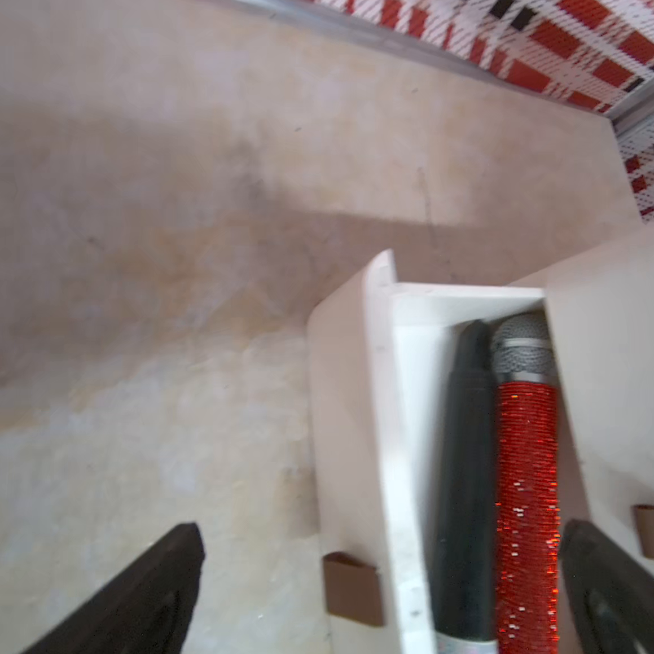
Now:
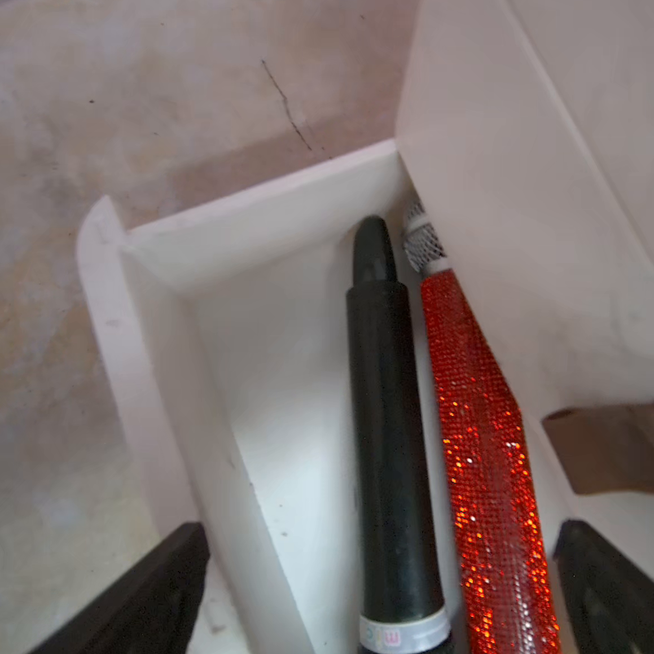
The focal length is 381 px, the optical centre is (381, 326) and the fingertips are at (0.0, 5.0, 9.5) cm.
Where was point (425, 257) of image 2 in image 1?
[518, 367]
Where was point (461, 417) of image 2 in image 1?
[517, 495]
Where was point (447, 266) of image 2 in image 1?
[534, 380]
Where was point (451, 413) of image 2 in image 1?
[509, 488]
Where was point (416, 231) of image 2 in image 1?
[516, 347]
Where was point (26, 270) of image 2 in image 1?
[209, 239]
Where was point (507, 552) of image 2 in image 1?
[535, 609]
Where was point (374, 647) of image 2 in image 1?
out of view
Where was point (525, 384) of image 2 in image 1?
[603, 487]
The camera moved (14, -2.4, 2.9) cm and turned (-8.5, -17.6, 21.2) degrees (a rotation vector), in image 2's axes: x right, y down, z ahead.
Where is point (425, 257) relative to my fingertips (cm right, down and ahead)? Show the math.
Same point in image 1: (518, 367)
Lens distortion: small
Corrected for the turn = (518, 367) rotated by (8.5, 17.6, -21.2) degrees = (666, 227)
Parallax in x = 666 - 425 = 241 px
Pixels from centre = 666 - 381 = 285 px
Depth = (focal length × move right - pixels from centre × move ahead) / parallax = (381 × 14 - 285 × 2.9) / 241 = (5334 - 826.5) / 241 = 4507.5 / 241 = 18.7 cm
Right of the camera ≈ 2.2 cm
Down from the camera ≈ -3.2 cm
From the fingertips = (right, down, depth) - fingertips = (2.2, -3.2, 18.7) - (0.0, 5.0, 9.5) = (2.2, -8.2, 9.2) cm
Between the fingers? no
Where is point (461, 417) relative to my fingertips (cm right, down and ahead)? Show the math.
Same point in image 1: (517, 495)
Lens distortion: small
Corrected for the turn = (517, 495) rotated by (8.5, 17.6, -21.2) degrees = (711, 367)
Parallax in x = 711 - 461 = 250 px
Pixels from centre = 711 - 381 = 330 px
Depth = (focal length × move right - pixels from centre × move ahead) / parallax = (381 × 14 - 330 × 2.9) / 250 = (5334 - 957) / 250 = 4377 / 250 = 17.5 cm
Right of the camera ≈ 3.7 cm
Down from the camera ≈ 3.9 cm
From the fingertips = (right, down, depth) - fingertips = (3.7, 3.9, 17.5) - (0.0, 5.0, 9.5) = (3.7, -1.1, 8.0) cm
Between the fingers? no
